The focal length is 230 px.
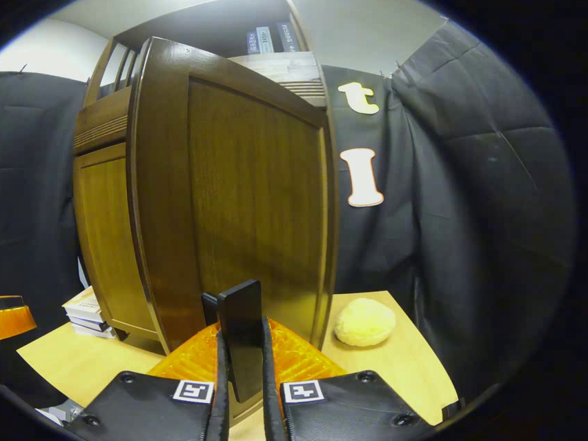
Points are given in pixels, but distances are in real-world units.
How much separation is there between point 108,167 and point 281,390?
483 mm

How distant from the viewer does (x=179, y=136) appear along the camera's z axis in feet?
0.401

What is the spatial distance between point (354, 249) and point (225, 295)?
3.328 ft

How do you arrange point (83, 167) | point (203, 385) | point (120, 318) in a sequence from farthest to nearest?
point (120, 318) > point (83, 167) > point (203, 385)

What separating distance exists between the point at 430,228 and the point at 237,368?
99.7 centimetres

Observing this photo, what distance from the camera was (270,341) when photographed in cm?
10.5

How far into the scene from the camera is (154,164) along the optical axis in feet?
0.361

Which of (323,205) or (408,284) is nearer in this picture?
(323,205)

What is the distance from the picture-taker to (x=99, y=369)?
29.5 centimetres

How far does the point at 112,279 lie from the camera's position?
368 mm

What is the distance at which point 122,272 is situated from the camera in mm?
363

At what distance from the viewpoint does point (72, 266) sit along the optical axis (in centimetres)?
69.8

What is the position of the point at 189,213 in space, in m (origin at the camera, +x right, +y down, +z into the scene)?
(-0.070, -0.006, 0.137)

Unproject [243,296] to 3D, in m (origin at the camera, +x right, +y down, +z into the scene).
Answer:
(-0.027, 0.048, 0.115)

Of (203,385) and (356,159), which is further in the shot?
(356,159)

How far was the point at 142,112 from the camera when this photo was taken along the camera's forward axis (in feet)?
0.313

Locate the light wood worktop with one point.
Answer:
(403, 375)

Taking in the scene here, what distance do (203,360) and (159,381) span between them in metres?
0.031
